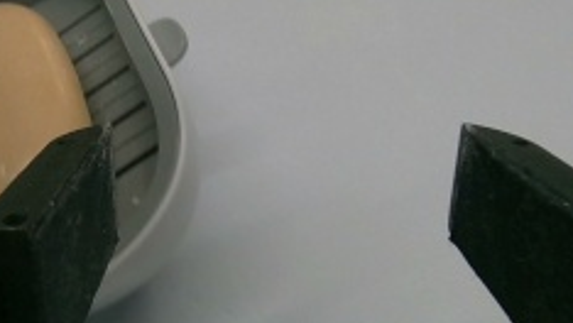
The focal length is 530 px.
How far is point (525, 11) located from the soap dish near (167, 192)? 23.6 cm
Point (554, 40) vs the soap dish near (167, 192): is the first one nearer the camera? no
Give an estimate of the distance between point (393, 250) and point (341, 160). 4.1 cm
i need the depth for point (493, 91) 24.9 cm
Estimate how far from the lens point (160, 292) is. 17.2 cm
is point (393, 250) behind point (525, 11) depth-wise no
